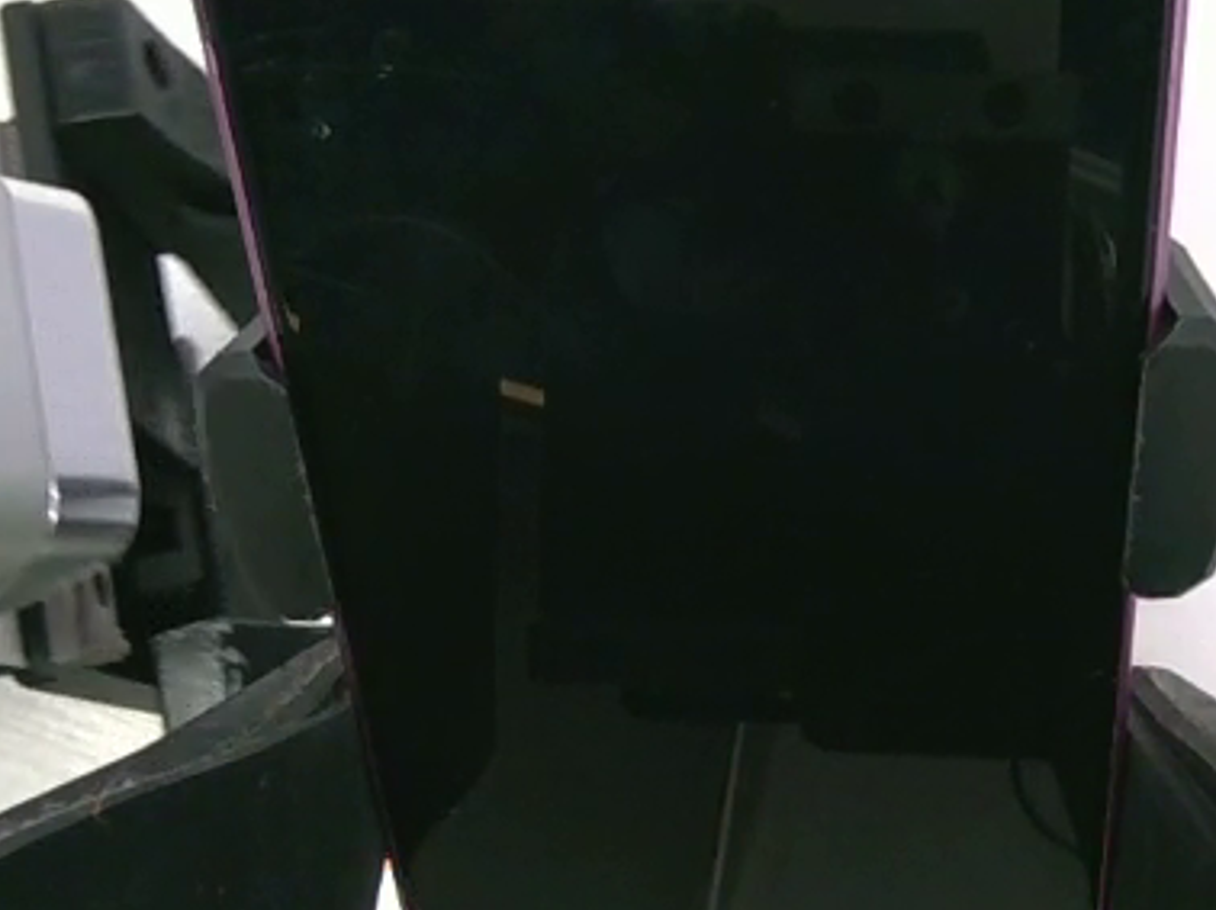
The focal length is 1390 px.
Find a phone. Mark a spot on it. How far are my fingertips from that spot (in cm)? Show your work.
Where the fingertips would meet: at (744, 675), depth ≈ 14.9 cm
Phone: at (690, 14), depth ≈ 8.8 cm
Ahead = object depth - fingertip depth = 8.8 - 14.9 = -6.1 cm
Right of the fingertips ≈ -0.3 cm
Down from the fingertips ≈ -5.0 cm
Distance = √(ahead² + right² + down²) = √((-6.1)² + (-0.3)² + (-5.0)²) = 7.9 cm
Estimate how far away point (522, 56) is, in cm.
9.0
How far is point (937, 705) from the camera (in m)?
0.12
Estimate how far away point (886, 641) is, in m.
0.12
